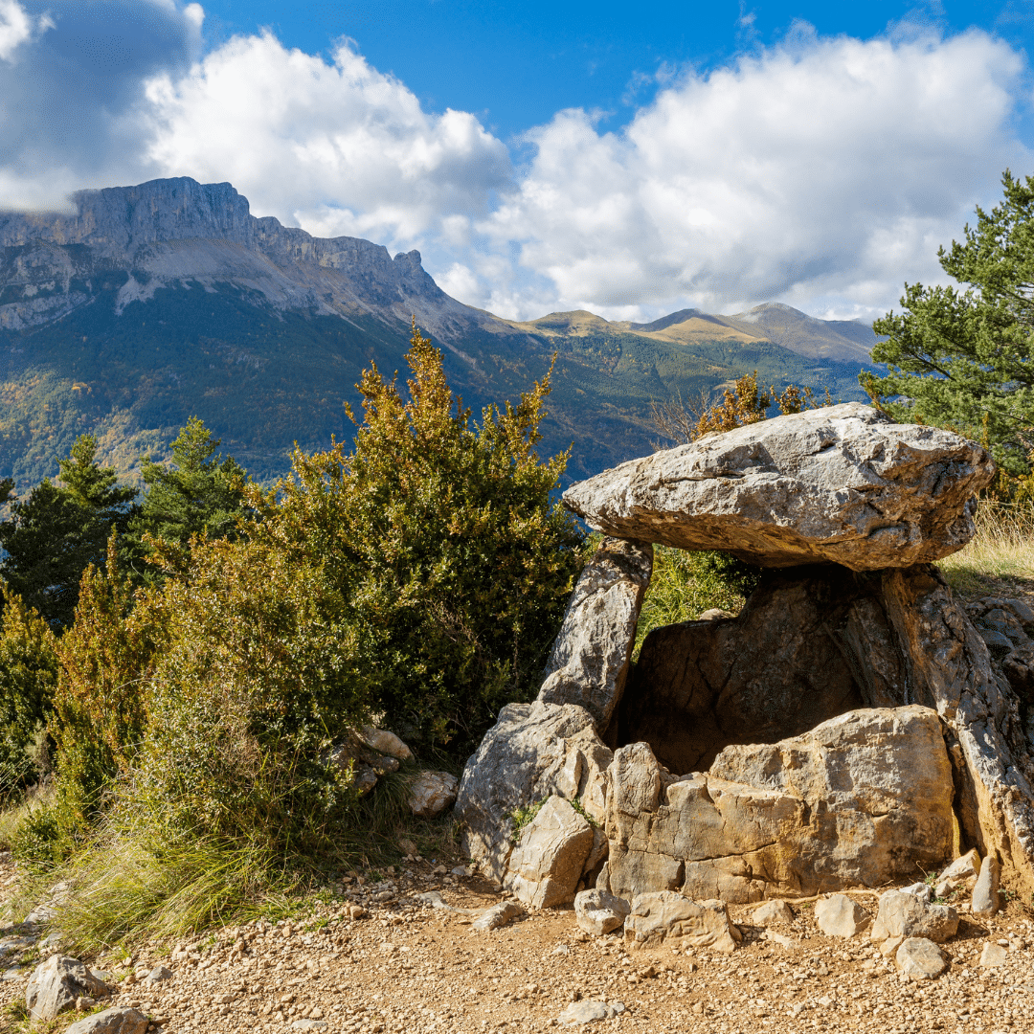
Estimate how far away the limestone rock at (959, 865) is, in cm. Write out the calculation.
Opposite edges: (938, 882), (979, 856)
Actual size ≈ 34.6 cm
Size in the image = sqrt((979 - 938)^2 + (882 - 856)^2) = 49 px
Focal length ≈ 670 px
Distance from the camera = focal length * actual size / size in the image = 670 * 34.6 / 49 = 473.1 cm
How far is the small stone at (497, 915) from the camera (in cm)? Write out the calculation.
Opposite edges: (472, 927), (519, 906)
Actual size ≈ 37.6 cm
Size in the image = sqrt((519 - 472)^2 + (927 - 906)^2) = 51 px
Distance from the camera = focal length * actual size / size in the image = 670 * 37.6 / 51 = 494.0 cm
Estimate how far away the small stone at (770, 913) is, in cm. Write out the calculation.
Opposite edges: (751, 914), (792, 910)
Actual size ≈ 28.7 cm
Size in the image = sqrt((792 - 751)^2 + (914 - 910)^2) = 41 px
Distance from the camera = focal length * actual size / size in the image = 670 * 28.7 / 41 = 469.0 cm
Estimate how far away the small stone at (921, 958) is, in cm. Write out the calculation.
Opposite edges: (896, 963), (947, 963)
Actual size ≈ 30.4 cm
Size in the image = 947 - 896 = 51 px
Distance from the camera = focal length * actual size / size in the image = 670 * 30.4 / 51 = 399.4 cm
